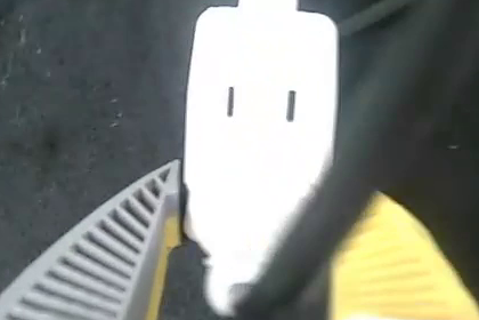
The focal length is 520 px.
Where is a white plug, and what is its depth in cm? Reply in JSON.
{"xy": [261, 92], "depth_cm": 11.2}
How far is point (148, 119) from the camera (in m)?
0.152
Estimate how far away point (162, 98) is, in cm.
15.1
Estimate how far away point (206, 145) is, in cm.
11.2
